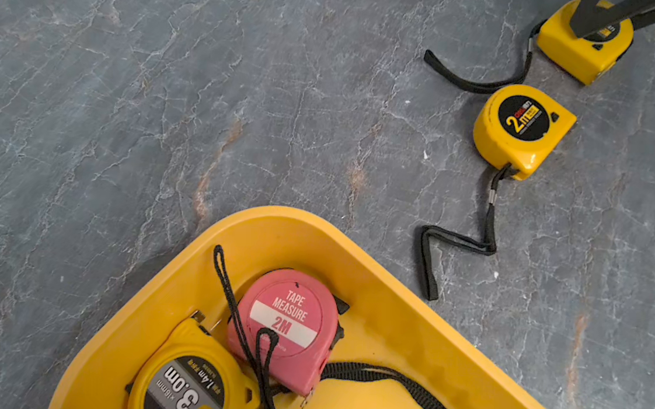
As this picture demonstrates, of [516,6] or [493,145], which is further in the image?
[516,6]

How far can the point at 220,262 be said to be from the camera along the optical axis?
0.610 ft

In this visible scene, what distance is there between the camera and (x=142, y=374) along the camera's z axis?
18.8 centimetres

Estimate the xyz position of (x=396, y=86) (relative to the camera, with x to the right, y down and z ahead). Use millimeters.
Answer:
(54, -85, 324)

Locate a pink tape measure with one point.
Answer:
(284, 324)

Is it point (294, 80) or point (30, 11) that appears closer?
point (294, 80)

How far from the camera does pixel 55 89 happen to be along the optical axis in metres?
0.317

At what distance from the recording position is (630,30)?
1.039ft

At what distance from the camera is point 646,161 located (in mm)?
296

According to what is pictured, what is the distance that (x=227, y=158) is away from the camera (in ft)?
0.952

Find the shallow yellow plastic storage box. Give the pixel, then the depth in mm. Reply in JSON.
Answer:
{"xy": [390, 310], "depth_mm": 195}

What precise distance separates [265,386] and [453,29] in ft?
1.012

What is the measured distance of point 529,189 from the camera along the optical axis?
0.284 meters

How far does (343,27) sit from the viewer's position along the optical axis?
1.158 ft

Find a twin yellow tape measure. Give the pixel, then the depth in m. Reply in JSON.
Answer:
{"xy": [186, 396], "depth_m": 0.184}

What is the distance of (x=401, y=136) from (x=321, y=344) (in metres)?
0.164

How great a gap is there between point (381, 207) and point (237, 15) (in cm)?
21.1

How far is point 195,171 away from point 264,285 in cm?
10.8

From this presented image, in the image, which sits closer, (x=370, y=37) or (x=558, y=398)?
(x=558, y=398)

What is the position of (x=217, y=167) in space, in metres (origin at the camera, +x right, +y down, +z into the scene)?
(-0.081, -0.024, 0.286)
